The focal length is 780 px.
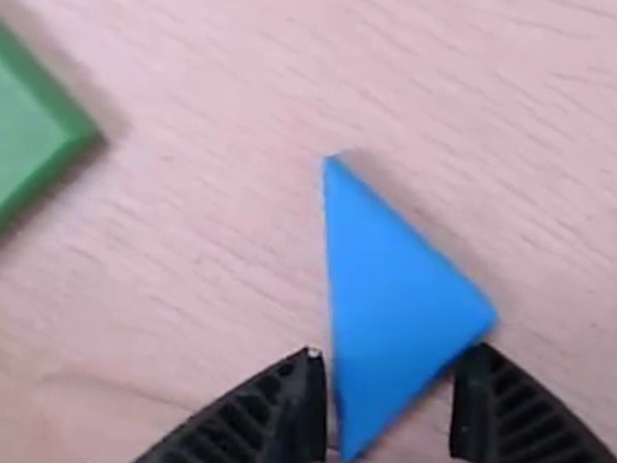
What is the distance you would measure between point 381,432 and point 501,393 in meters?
0.025

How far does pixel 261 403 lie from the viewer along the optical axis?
0.362ft

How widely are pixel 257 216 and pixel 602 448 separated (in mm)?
60

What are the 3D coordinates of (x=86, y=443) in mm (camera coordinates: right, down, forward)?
(-37, 35, 131)

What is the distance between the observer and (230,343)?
0.419ft

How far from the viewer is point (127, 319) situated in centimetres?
12.9

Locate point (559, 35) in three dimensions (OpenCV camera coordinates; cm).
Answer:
(3.6, -2.8, 11.0)

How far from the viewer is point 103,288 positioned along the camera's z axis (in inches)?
5.06

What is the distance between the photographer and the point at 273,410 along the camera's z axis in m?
0.108

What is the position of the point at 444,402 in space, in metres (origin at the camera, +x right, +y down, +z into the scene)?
(0.022, 0.028, 0.126)

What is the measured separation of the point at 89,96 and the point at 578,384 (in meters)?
0.088

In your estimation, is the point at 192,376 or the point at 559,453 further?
the point at 192,376

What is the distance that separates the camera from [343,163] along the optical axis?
0.117 metres

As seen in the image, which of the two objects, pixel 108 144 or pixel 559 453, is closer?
pixel 559 453

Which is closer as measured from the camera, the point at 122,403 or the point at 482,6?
the point at 482,6

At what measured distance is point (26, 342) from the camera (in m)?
0.133

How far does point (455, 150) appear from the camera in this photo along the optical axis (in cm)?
11.5

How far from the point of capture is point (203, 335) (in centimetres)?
12.8

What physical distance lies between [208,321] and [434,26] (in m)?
0.058
